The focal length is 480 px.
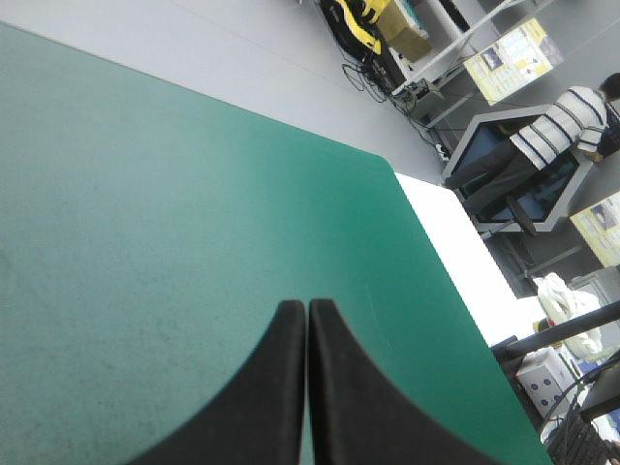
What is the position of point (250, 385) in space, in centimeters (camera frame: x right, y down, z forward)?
(-0.9, 2.9, 7.9)

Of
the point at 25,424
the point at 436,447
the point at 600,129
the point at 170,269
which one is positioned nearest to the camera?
the point at 436,447

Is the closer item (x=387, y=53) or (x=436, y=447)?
(x=436, y=447)

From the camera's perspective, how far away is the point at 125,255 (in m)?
0.422

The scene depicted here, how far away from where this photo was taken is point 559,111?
2.946 metres

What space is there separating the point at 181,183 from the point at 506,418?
0.652 m

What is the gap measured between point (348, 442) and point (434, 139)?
4109 millimetres

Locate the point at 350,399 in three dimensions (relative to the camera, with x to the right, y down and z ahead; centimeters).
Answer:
(0.7, 3.0, 7.5)

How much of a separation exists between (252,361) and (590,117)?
3.324 meters

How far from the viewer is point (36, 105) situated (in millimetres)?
435

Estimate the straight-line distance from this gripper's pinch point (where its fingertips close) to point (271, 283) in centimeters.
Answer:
42.4

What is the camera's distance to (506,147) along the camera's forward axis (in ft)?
10.378

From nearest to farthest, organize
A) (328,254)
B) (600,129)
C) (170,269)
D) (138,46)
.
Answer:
(170,269), (328,254), (138,46), (600,129)

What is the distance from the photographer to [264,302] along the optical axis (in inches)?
20.25

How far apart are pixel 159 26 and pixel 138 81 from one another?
1.565m

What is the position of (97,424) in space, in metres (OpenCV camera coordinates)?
(-0.145, 0.150, 0.336)

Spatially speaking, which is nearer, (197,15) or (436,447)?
(436,447)

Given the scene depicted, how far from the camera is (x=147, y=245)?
1.457 ft

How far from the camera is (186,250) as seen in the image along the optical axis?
1.557ft

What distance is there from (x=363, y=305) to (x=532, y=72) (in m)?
3.114

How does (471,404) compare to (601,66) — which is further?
(601,66)

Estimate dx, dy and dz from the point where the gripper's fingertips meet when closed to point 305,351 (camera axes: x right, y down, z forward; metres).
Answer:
(-0.002, -0.002, -0.020)

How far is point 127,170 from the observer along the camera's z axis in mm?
474

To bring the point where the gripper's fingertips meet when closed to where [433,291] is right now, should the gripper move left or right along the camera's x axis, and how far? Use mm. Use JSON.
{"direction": "right", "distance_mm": 222}

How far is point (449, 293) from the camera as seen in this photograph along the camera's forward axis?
88.9cm

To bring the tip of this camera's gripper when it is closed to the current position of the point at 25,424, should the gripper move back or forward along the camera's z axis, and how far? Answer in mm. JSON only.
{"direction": "forward", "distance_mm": 185}

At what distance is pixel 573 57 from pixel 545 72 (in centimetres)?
29.4
